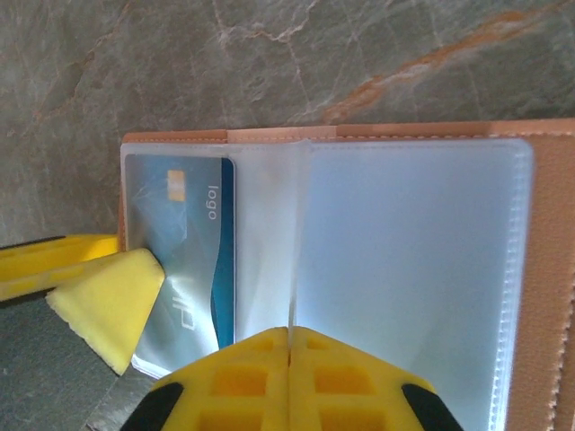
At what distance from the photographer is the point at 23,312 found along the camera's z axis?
0.096 m

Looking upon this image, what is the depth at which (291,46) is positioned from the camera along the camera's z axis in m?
0.105

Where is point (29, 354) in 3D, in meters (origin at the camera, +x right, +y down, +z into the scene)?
(-0.073, 0.040, 0.097)

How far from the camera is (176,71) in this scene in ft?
0.441

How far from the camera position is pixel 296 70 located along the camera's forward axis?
105 millimetres

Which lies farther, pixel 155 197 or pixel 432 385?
pixel 155 197

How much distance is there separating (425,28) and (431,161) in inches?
1.27

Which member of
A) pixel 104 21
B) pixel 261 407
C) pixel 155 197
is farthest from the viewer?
pixel 104 21

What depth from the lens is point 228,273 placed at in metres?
0.119

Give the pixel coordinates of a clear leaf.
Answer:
[293,233]

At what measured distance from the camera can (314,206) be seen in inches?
4.04

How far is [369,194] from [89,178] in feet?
0.497

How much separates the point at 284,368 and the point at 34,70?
226mm

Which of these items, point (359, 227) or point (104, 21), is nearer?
point (359, 227)

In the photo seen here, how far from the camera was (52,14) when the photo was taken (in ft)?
0.594

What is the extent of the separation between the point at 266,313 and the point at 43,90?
7.27 inches

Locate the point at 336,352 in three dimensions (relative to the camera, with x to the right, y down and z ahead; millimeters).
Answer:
(10, 30, 76)

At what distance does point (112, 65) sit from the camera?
0.157 meters
